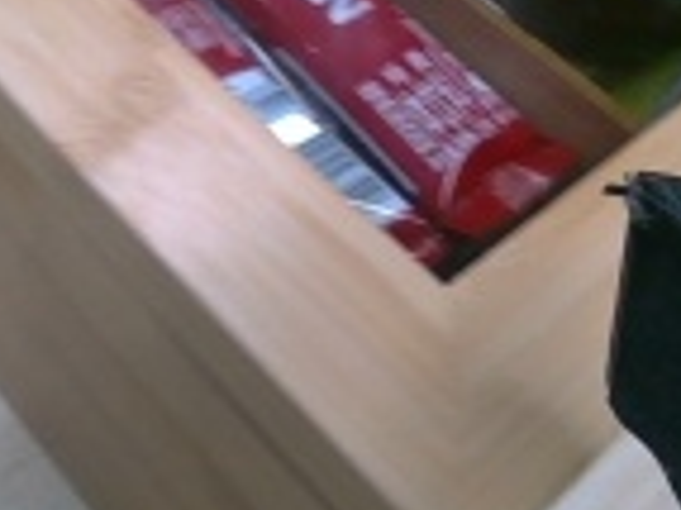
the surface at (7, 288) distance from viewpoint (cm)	15.9
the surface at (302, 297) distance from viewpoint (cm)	11.7
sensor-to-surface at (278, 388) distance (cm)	11.2
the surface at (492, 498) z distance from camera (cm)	11.1
